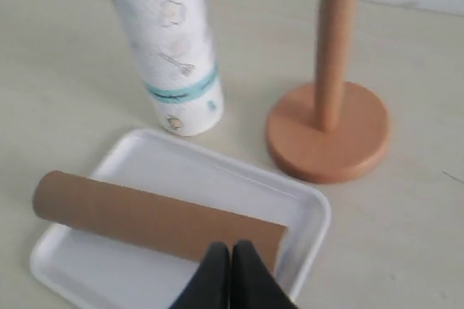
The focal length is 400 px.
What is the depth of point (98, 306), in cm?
37.5
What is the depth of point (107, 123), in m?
0.51
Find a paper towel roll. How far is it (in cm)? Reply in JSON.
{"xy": [163, 19], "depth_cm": 33.5}
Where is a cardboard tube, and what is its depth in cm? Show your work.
Pixel: (165, 225)
Endpoints: (151, 247), (163, 196)
Span in the image = sqrt((163 - 151)^2 + (247 - 196)^2) = 52 px
Real span ≈ 4.7 cm
Depth = focal length * real span / span in the image = 400 * 4.7 / 52 = 36.2 cm
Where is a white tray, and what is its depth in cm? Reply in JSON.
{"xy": [124, 284], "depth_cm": 38.3}
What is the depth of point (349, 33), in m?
0.30
